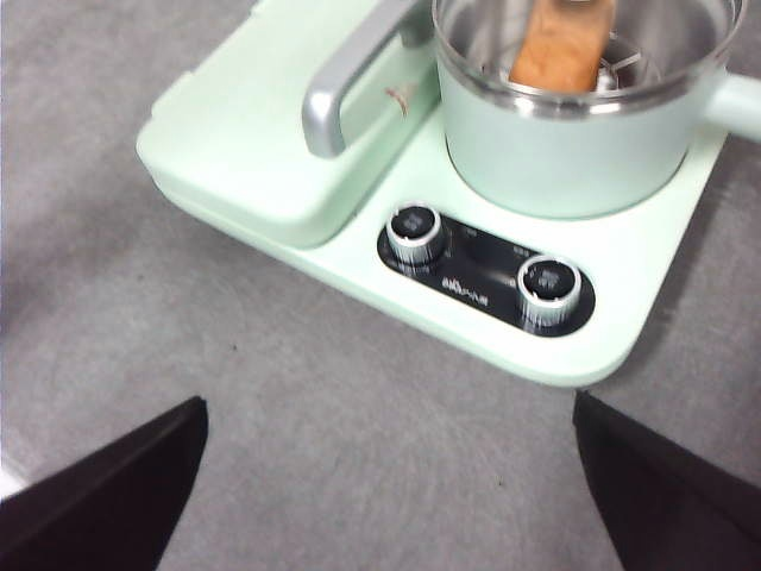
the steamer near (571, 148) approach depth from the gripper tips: 17.6 cm
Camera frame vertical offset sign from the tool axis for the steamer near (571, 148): up
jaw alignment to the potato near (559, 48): right 9.1 cm / up 8.6 cm
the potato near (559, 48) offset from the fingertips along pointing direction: 21.2 cm
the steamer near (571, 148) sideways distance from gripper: right 9.2 cm
